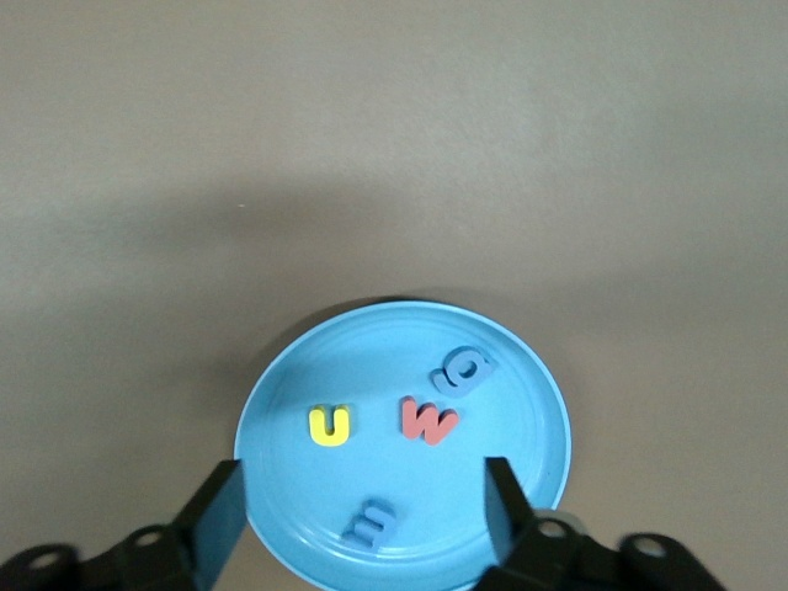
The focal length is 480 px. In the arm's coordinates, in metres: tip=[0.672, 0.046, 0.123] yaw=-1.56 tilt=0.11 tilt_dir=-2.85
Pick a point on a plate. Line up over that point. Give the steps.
Plate: pixel (517, 405)
Where the gripper would land: (369, 354)
Error right in the picture ≈ 0.089 m
Error up in the picture ≈ -0.035 m
Picture right, in the arm's axes = (cos(yaw), sin(yaw)) = (cos(-1.56), sin(-1.56)) = (0.011, -1.000)
Picture up, in the arm's axes = (-sin(yaw), cos(yaw)) = (1.000, 0.011)
Move = error right × picture right + error up × picture up = 0.089 × (0.011, -1.000) + (-0.035) × (1.000, 0.011) = (-0.034, -0.089) m
Goal = tip + move = (0.672, 0.046) + (-0.034, -0.089) = (0.638, -0.043) m
Length of the move = √((-0.034)² + (-0.089)²) = 0.095 m
Lined up before the move (within 0.02 m)? 0.095 ≥ 0.02, so no
